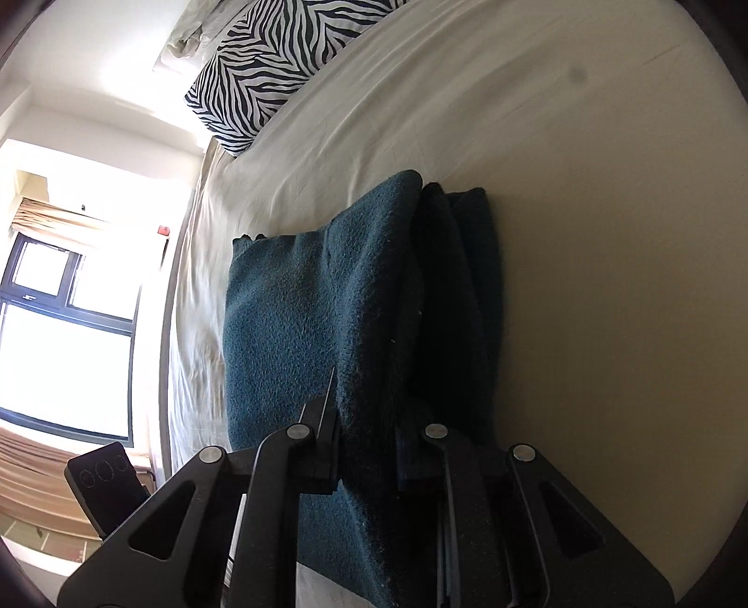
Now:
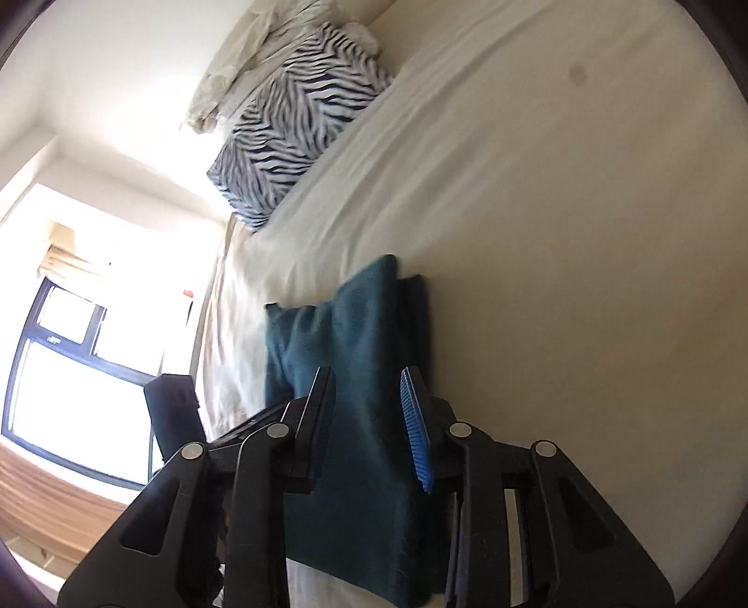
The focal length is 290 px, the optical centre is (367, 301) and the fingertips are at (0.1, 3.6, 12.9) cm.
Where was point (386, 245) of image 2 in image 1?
[420, 154]
